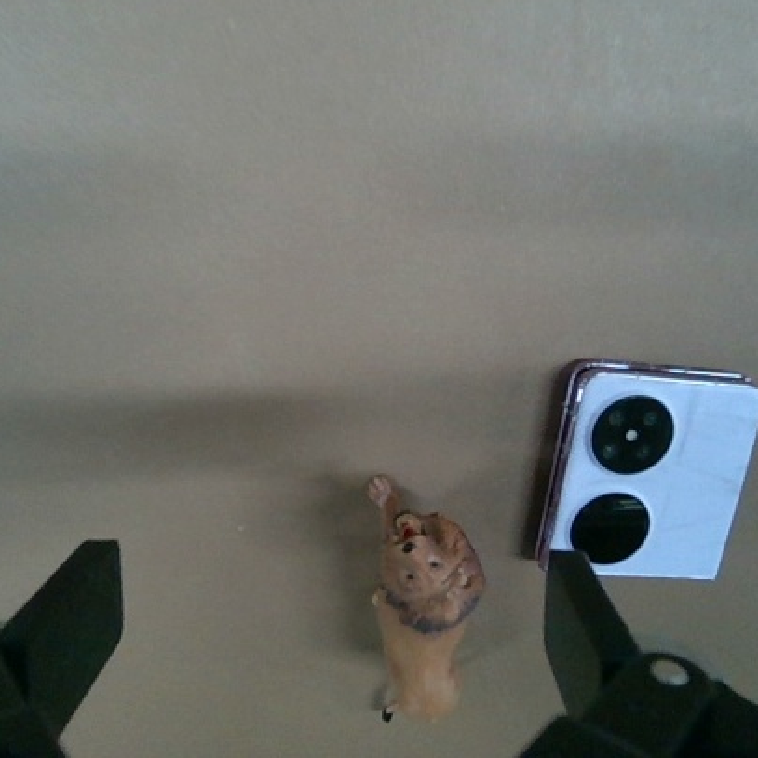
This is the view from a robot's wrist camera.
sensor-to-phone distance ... 10.4 inches
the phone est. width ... 2.9 inches
